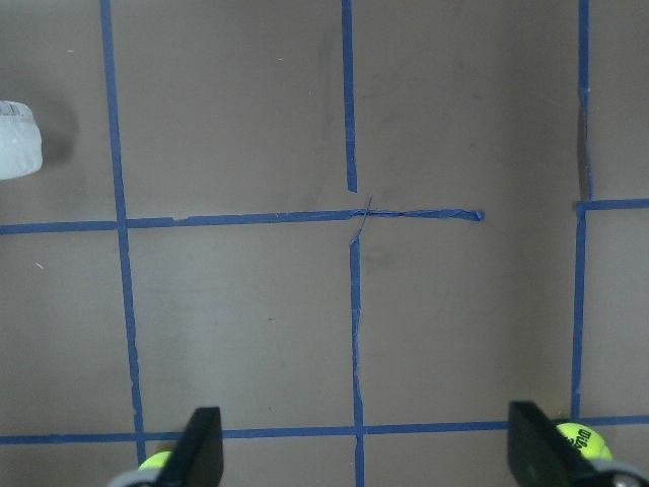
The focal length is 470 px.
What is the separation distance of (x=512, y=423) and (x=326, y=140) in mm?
383

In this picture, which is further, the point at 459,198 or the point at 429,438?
the point at 429,438

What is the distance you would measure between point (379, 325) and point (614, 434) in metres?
0.289

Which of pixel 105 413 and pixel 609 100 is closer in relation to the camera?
pixel 609 100

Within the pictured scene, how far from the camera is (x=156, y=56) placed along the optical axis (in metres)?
0.476

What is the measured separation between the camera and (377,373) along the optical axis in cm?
51.3

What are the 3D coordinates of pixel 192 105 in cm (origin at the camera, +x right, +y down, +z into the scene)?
(-13.7, -14.3, 48.1)

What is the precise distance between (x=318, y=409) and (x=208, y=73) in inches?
14.73

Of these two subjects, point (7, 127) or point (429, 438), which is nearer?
point (7, 127)

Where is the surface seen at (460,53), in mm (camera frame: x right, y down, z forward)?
(135, -193, 472)

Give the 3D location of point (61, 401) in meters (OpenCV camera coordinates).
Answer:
(-0.293, 0.173, 0.521)

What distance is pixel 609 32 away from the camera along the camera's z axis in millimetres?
468

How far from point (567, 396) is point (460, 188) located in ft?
0.846

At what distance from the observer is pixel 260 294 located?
1.654 ft

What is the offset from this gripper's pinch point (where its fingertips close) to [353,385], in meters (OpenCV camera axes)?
(0.018, 0.095, 0.354)

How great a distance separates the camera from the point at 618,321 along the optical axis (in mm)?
503

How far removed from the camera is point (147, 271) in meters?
0.502

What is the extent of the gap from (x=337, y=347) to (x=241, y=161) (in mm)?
222

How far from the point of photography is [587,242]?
1.620 ft

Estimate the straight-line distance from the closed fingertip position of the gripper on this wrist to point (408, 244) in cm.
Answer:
34.8

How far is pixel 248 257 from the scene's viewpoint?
0.499 meters

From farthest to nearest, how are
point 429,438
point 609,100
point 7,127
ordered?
1. point 429,438
2. point 609,100
3. point 7,127

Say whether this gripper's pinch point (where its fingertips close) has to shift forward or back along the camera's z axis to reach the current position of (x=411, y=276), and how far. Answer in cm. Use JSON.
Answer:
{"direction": "forward", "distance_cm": 33.9}

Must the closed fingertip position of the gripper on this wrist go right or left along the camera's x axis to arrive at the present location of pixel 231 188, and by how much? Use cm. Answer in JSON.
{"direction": "left", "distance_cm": 11.0}

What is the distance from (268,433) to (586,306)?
372 millimetres

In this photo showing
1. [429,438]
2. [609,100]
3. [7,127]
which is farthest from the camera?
[429,438]

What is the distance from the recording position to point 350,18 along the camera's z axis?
18.48 inches
